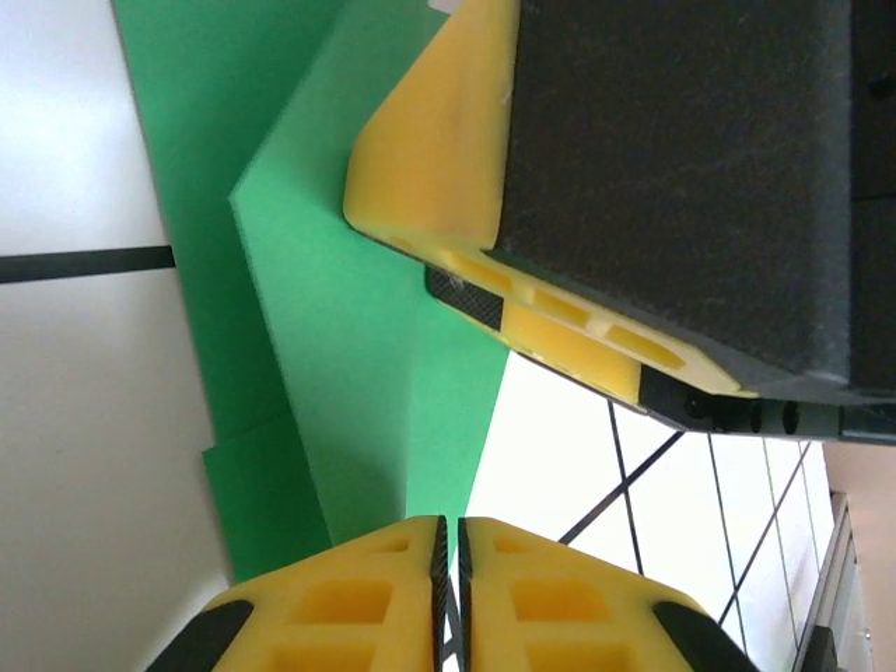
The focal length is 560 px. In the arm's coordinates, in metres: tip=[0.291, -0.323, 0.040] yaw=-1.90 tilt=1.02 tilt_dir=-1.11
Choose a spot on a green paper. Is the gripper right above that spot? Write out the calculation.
Green paper: pixel (266, 497)
Going straight down, the gripper lands at: (338, 523)
Gap right in the image: about -0.017 m
Gap up in the image: about 0.007 m
Image right, in the arm's axes = (cos(yaw), sin(yaw)) = (cos(-1.90), sin(-1.90)) = (-0.323, -0.946)
Image up, in the arm's axes = (-sin(yaw), cos(yaw)) = (0.946, -0.323)
Move = gap right * image right + gap up * image up = -0.017 * (-0.323, -0.946) + 0.007 * (0.946, -0.323) = (0.012, 0.014) m
New position = tip + move = (0.291, -0.323) + (0.012, 0.014) = (0.303, -0.309) m
Distance to move = sqrt(0.012^2 + 0.014^2) = 0.018 m
Lined up (within 0.02 m)? 0.018 < 0.02, so yes
